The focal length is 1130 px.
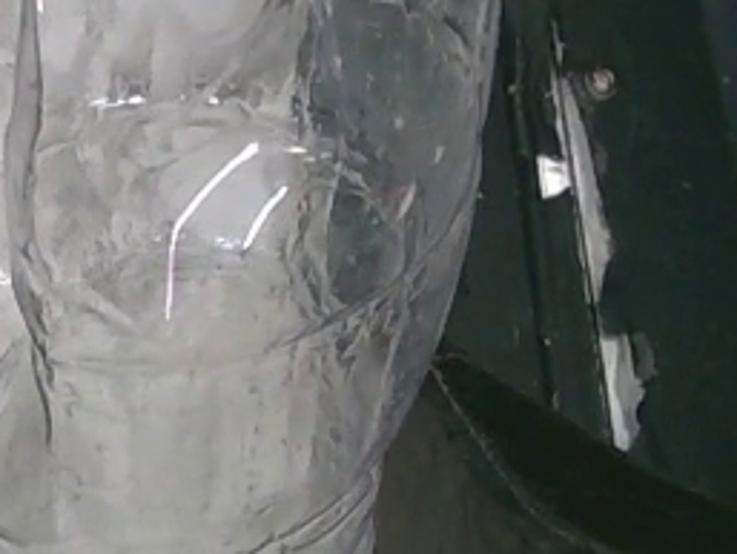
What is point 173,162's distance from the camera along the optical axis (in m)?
0.075

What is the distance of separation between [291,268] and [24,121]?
2.2cm

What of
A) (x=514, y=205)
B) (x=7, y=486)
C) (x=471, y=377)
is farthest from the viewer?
(x=514, y=205)

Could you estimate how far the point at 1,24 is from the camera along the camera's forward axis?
73mm

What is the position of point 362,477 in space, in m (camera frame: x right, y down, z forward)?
(-0.001, 0.018, 0.106)

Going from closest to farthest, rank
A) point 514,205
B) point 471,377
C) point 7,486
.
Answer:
point 7,486 < point 471,377 < point 514,205

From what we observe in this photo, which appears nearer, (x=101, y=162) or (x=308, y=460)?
(x=101, y=162)

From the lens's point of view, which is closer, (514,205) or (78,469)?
(78,469)

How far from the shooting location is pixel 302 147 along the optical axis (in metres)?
0.078

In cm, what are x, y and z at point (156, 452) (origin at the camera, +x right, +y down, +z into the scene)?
(-1.7, 1.4, 8.8)

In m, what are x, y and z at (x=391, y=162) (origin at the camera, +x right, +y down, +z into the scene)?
(0.002, -0.009, 0.087)

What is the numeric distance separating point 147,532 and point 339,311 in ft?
0.086

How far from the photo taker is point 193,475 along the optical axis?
91 millimetres

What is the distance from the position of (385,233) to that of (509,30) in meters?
0.357

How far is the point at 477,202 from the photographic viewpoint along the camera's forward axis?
1.342ft

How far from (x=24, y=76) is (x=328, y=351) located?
0.105ft

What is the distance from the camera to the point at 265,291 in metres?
0.081

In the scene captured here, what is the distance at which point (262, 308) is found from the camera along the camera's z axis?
8.2 centimetres

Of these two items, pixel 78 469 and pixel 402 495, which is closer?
pixel 78 469

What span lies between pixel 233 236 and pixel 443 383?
0.041 meters

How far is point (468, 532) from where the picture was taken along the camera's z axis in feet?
0.308

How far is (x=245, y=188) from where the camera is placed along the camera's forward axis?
0.077m
